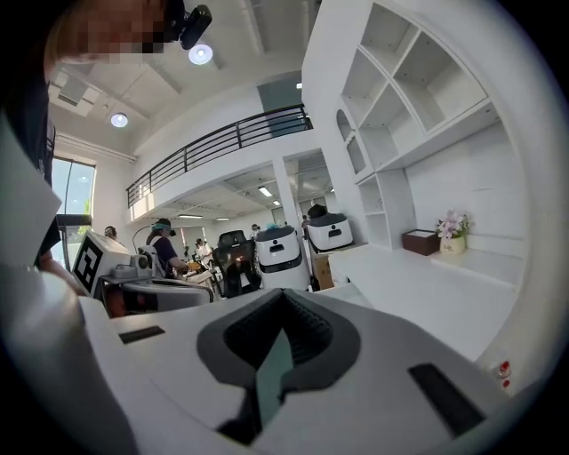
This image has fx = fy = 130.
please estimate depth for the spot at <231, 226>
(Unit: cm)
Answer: 518.1cm
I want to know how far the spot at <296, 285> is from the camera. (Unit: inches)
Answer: 61.1in
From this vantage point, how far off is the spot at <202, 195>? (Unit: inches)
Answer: 148.9in
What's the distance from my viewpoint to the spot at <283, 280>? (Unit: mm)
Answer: 1542mm
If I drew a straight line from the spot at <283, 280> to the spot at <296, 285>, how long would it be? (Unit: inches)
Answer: 7.1in
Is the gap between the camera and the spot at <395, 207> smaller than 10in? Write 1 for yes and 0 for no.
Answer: 0
